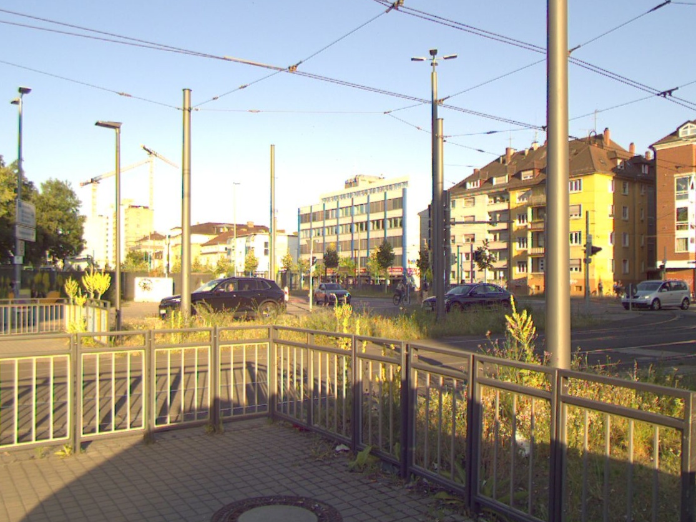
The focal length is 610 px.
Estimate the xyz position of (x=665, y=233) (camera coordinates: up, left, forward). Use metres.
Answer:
(3.00, -35.60, 70.92)

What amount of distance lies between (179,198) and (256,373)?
8650mm

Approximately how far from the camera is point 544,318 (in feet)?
23.2

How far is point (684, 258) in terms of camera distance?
69.3 metres

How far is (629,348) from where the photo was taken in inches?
497

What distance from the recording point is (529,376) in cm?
703

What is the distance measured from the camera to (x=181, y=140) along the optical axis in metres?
16.4

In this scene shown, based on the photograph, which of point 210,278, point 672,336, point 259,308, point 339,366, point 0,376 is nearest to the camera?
point 339,366

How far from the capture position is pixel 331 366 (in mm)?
5541

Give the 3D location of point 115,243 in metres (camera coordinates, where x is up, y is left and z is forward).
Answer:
(0.37, 4.97, 12.89)

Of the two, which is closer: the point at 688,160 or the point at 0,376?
the point at 0,376

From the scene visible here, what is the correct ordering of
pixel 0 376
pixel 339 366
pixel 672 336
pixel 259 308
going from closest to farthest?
pixel 339 366 → pixel 0 376 → pixel 672 336 → pixel 259 308

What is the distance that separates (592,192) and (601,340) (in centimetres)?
6914

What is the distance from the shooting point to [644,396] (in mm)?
6694

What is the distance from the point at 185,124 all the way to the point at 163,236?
10603mm

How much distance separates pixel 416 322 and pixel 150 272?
3335 centimetres

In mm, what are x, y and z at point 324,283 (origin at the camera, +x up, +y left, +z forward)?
(-1681, 1837, 46620)

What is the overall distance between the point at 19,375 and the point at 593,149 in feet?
270

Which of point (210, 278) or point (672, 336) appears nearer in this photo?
point (672, 336)

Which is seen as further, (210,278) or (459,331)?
(210,278)

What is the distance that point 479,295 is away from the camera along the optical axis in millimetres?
23959

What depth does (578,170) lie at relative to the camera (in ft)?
260

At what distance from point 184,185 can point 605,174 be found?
74.2 m
